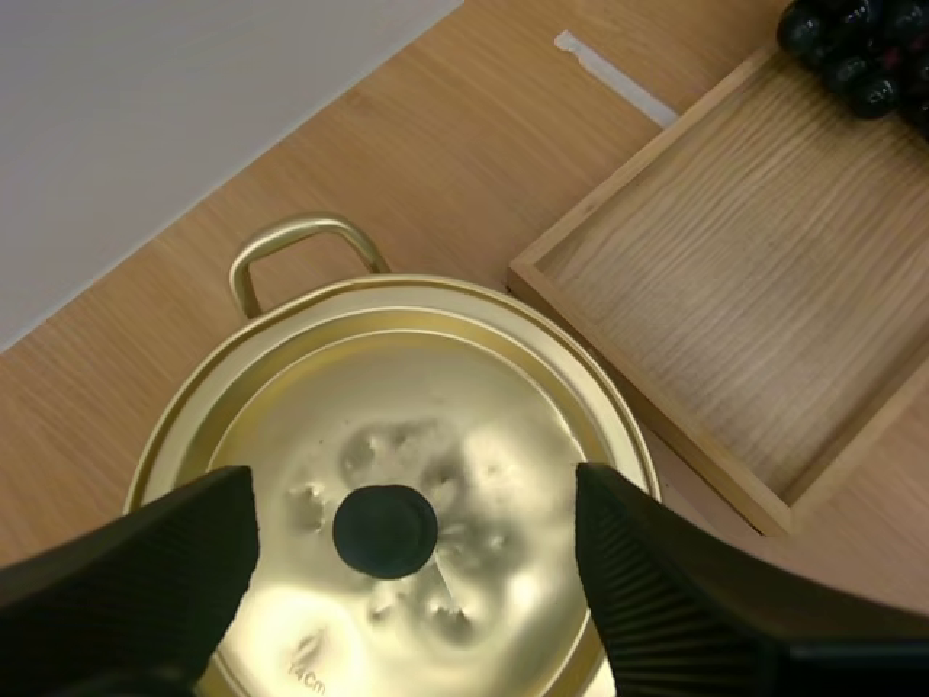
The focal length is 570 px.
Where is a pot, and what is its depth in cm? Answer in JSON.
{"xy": [427, 385], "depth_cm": 19.0}
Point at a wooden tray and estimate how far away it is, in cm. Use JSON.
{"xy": [743, 272], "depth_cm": 26.6}
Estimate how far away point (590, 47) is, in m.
0.317
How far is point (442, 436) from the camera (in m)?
0.183
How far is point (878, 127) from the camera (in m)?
0.285
